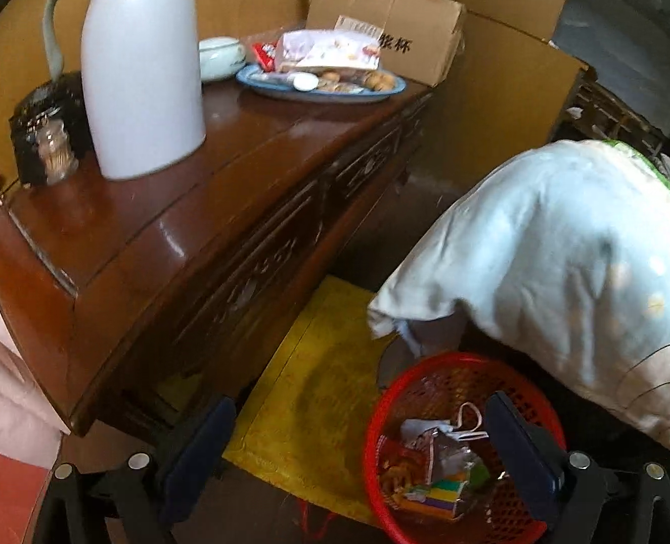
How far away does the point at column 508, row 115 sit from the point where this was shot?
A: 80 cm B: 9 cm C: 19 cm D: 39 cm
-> A
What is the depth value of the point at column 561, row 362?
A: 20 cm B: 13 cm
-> A
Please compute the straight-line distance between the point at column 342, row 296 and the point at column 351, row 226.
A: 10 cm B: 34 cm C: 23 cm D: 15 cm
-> D
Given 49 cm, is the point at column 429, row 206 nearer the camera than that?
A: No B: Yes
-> A
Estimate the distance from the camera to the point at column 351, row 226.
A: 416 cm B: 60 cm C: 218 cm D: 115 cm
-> B
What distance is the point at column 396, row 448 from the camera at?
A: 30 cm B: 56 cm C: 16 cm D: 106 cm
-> A
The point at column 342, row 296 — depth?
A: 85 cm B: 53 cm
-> B
